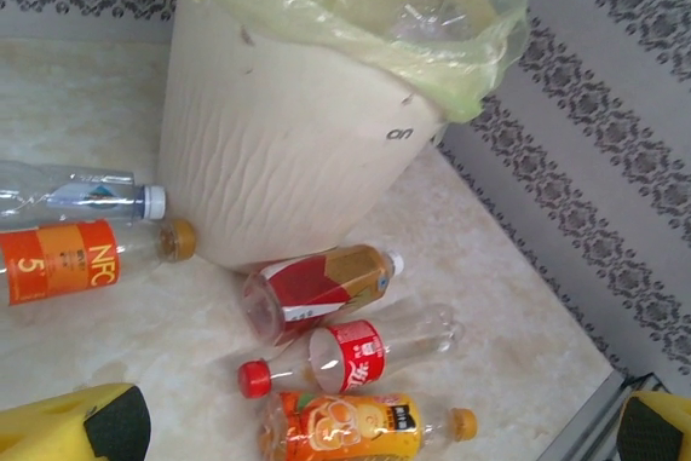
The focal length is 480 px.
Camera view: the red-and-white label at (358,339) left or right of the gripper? Left.
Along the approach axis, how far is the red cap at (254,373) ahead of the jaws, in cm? Approx. 23.4 centimeters.
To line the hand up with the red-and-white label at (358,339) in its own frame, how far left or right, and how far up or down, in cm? Go 2.2 centimeters to the left and 20.4 centimeters down.
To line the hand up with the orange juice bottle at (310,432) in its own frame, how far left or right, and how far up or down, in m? Aligning the claw with the orange juice bottle at (310,432) in the end effector's frame takes 0.055 meters to the left and 0.223 meters down.
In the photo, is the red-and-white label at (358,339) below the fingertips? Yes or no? No.
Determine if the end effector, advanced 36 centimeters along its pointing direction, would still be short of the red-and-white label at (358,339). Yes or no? no
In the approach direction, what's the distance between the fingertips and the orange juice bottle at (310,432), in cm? Around 19.3 centimeters forward.
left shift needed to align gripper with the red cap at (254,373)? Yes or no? yes
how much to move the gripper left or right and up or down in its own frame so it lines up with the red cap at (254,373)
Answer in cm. To center the red cap at (254,373) on the tool axis, the gripper moves 10.5 centimeters to the left and 20.1 centimeters down.
